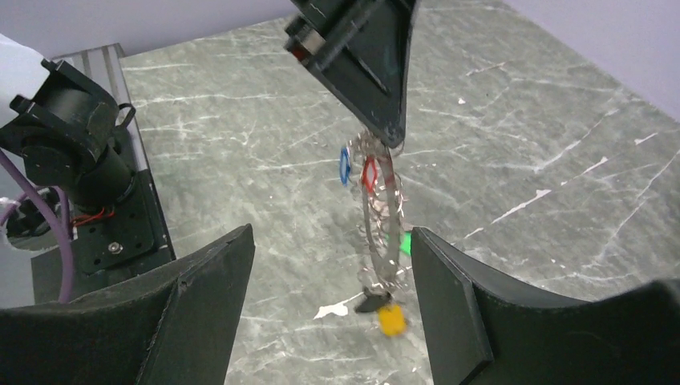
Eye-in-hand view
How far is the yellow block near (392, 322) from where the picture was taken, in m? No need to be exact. about 0.33 m
